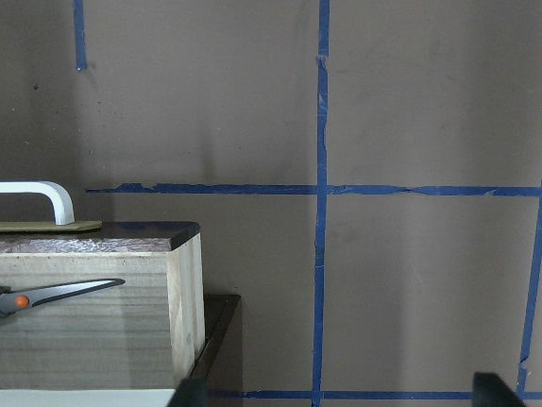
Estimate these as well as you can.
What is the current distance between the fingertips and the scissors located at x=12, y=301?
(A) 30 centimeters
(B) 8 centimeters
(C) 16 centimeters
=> (A) 30 centimeters
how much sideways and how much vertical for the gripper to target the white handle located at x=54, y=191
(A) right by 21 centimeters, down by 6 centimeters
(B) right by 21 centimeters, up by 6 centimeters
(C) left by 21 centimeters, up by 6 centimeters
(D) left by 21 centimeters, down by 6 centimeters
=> (C) left by 21 centimeters, up by 6 centimeters
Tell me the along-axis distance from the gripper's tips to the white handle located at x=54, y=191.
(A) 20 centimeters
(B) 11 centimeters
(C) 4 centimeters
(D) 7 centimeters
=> (A) 20 centimeters
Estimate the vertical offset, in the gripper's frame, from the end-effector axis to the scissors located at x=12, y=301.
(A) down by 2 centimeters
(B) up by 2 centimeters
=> (A) down by 2 centimeters
